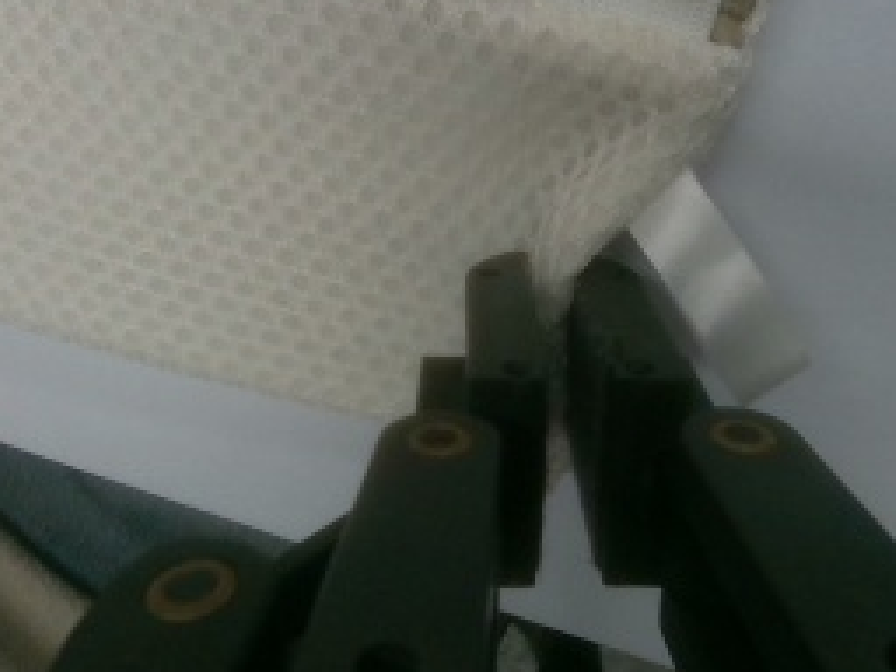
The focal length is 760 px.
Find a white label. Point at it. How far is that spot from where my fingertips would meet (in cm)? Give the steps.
Where the fingertips would meet: pixel (534, 306), depth ~ 11.2 cm
White label: pixel (712, 292), depth ~ 9.1 cm
Forward = object depth - fingertip depth = 9.1 - 11.2 = -2.1 cm
Right of the fingertips ~ 2.0 cm
Down from the fingertips ~ -0.3 cm
Distance = sqrt(forward**2 + right**2 + down**2) = sqrt((-2.1)**2 + 2.0**2 + (-0.3)**2) = 2.9 cm
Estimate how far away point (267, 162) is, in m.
0.119
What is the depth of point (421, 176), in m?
0.097
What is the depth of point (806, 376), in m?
0.105
